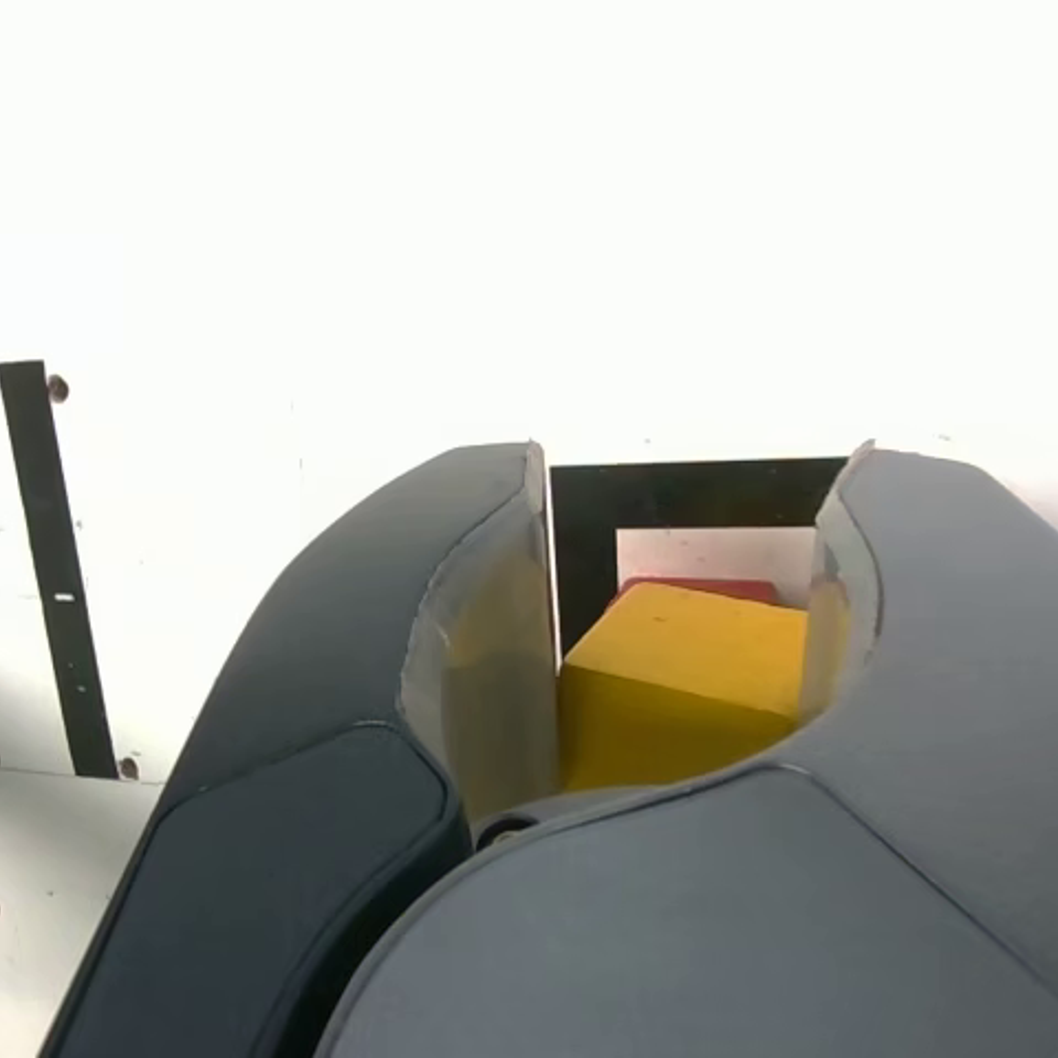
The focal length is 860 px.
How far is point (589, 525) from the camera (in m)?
0.243
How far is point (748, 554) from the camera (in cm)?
23.3
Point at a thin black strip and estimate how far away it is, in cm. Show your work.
Position in the image: (20, 380)
Opposite edges: (20, 363), (94, 777)
Size in the image = √((94 - 20)² + (777 - 363)²) = 421 px
Real size ≈ 14.9 cm
Distance from the camera = focal length × real size / size in the image = 860 × 14.9 / 421 = 30.4 cm
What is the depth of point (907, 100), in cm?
20.2
